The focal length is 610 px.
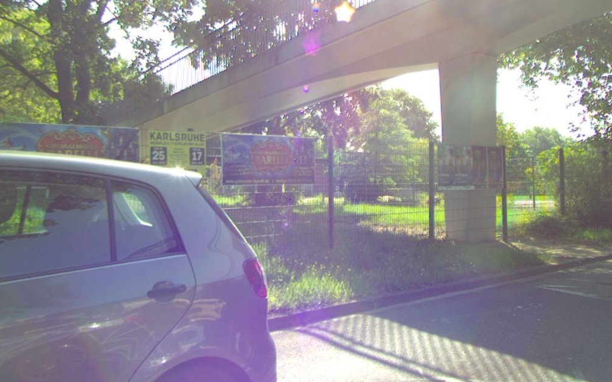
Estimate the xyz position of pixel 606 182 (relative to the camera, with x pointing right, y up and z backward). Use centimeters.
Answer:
(729, 22, -1494)

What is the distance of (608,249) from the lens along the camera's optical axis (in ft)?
37.6

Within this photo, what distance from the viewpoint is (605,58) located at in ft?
53.1

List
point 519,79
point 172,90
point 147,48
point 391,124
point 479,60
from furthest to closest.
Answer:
point 391,124 > point 519,79 > point 172,90 > point 147,48 > point 479,60

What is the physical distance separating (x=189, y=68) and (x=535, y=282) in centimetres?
1287

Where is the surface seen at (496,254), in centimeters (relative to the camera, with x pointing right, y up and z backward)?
(293, -94, -944)

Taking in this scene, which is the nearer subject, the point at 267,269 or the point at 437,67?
the point at 267,269

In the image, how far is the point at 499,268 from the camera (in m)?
8.79

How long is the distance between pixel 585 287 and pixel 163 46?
1084 cm

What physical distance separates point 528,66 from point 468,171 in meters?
11.2

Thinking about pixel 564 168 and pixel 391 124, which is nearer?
pixel 564 168

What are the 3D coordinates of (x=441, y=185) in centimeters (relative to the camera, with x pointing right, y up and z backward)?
(248, 11, -1122)

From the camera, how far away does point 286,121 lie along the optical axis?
25.1 meters

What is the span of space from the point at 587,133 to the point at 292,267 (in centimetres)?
1172

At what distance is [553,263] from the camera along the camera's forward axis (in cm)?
952

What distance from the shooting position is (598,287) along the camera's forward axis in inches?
316

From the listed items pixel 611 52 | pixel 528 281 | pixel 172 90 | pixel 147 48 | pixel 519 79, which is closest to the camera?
pixel 528 281

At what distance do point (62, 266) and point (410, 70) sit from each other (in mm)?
12146

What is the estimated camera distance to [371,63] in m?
14.5

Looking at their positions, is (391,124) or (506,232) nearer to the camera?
(506,232)

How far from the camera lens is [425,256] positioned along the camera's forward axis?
9.08 meters

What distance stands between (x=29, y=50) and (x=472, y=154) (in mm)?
13082

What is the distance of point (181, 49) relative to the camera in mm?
18500
